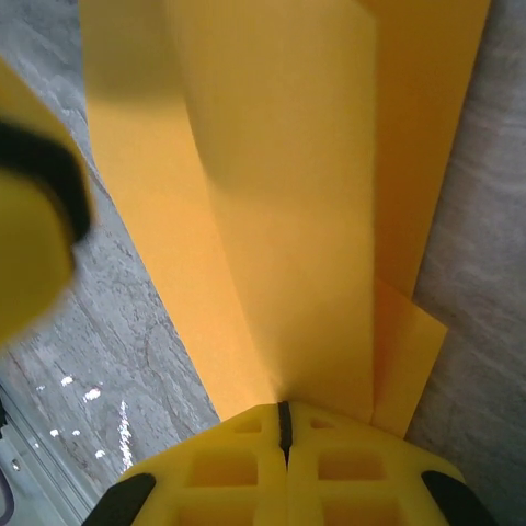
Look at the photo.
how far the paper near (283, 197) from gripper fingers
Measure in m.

It measures 0.050 metres.

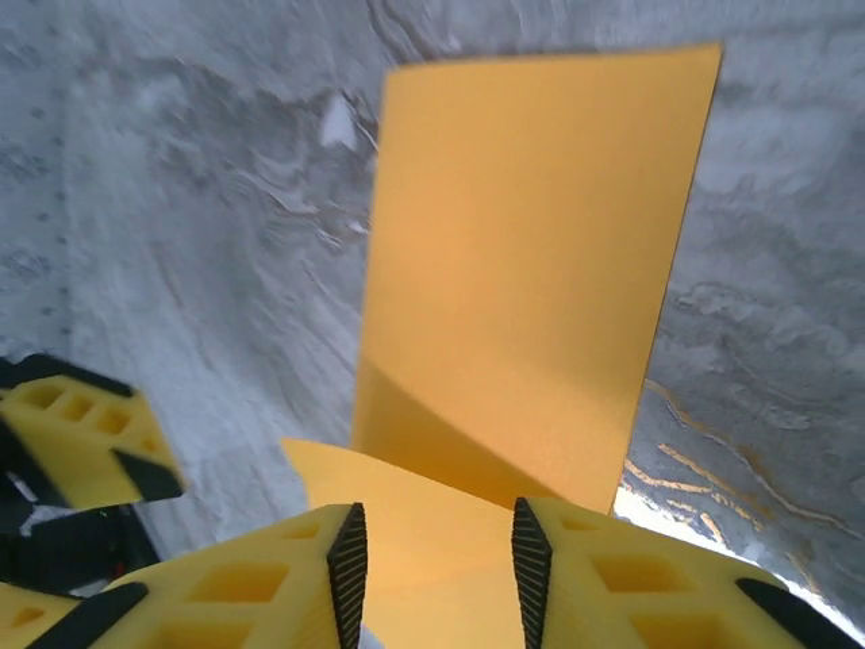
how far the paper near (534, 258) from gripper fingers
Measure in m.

It measures 0.066 metres.

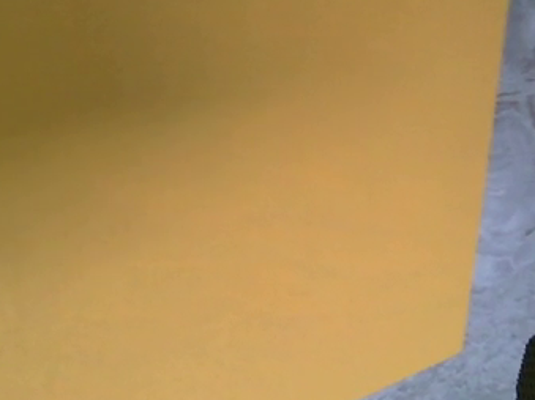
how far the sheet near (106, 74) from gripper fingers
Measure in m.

It measures 0.056 metres.

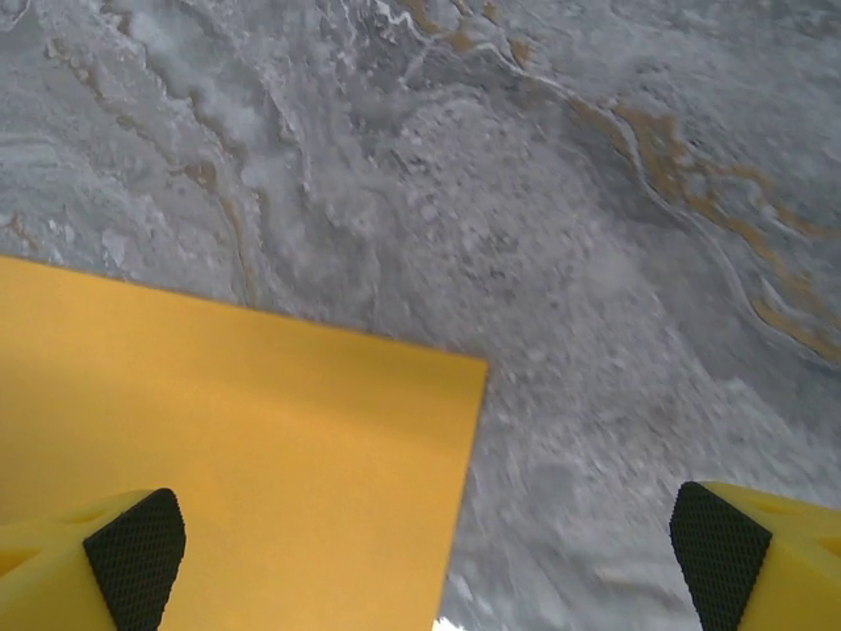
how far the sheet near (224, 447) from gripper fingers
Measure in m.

It measures 0.075 metres.

